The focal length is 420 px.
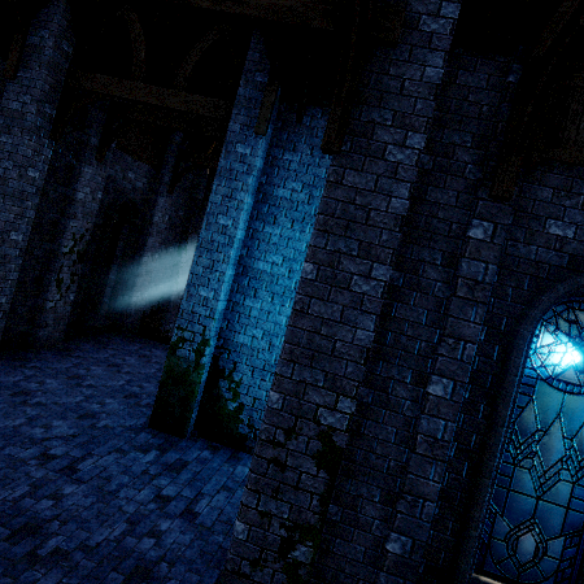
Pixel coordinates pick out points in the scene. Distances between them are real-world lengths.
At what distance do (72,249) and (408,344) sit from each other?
10.0 m

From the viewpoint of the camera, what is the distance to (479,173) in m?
4.88

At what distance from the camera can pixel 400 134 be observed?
15.0 ft

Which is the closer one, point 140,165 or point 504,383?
point 504,383

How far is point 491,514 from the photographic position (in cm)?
530

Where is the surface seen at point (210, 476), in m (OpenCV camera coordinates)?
(-1.38, 3.18, 7.53)

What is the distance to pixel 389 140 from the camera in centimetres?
460

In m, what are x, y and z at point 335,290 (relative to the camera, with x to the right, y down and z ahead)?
(0.51, -0.04, 4.75)

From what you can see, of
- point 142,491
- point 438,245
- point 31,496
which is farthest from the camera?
point 142,491

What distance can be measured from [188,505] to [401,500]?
335 cm

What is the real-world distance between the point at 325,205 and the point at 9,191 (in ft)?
26.3

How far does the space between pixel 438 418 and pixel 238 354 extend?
4.65 metres

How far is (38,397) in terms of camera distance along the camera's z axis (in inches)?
350

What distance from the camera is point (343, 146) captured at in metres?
4.70

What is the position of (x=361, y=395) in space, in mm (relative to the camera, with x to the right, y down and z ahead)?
(880, 1265, 5207)

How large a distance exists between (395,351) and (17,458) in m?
5.96

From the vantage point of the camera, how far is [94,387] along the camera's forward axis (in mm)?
10057

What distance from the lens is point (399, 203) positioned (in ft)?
15.1

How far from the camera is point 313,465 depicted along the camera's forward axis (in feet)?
15.9

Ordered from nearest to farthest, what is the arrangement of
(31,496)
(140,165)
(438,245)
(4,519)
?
1. (438,245)
2. (4,519)
3. (31,496)
4. (140,165)

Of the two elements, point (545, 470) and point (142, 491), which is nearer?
point (545, 470)

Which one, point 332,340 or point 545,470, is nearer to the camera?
point 332,340

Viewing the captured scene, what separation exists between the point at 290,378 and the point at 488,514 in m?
3.14
